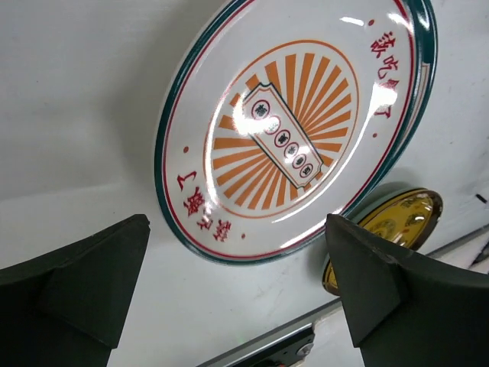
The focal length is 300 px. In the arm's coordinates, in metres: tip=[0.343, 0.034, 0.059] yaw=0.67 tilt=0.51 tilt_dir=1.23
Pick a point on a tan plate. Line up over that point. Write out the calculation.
Tan plate: pixel (405, 217)
Where the gripper would land: (213, 188)
Error right in the picture ≈ 0.204 m
Error up in the picture ≈ -0.107 m
Picture right, in the arm's axes = (cos(yaw), sin(yaw)) = (cos(0.67), sin(0.67)) = (0.784, 0.621)
Picture up, in the arm's axes = (-sin(yaw), cos(yaw)) = (-0.621, 0.784)
Move = error right × picture right + error up × picture up = 0.204 × (0.784, 0.621) + (-0.107) × (-0.621, 0.784) = (0.226, 0.043) m
New position = tip + move = (0.343, 0.034) + (0.226, 0.043) = (0.569, 0.077) m
Length of the move = √(0.226² + 0.043²) = 0.230 m
Lined up to begin with (within 0.02 m)? 0.230 ≥ 0.02, so no
